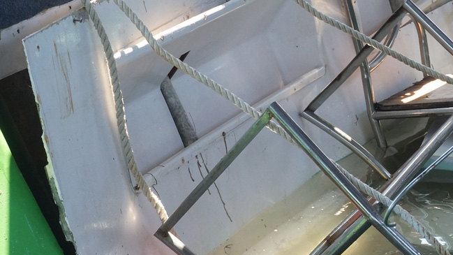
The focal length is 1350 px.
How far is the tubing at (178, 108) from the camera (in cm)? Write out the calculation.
Edge pixels: (164, 78), (192, 143)
True size ≈ 22.0 cm
Apparent size = √((192 − 164)² + (143 − 78)²) = 71 px
Depth = focal length × true size ÷ apparent size = 1350 × 22.0 ÷ 71 = 418.3 cm
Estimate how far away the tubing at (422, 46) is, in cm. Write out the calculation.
Edge pixels: (419, 23), (427, 66)
True size ≈ 15.5 cm
Apparent size = √((427 − 419)² + (66 − 23)²) = 44 px
Depth = focal length × true size ÷ apparent size = 1350 × 15.5 ÷ 44 = 475.6 cm
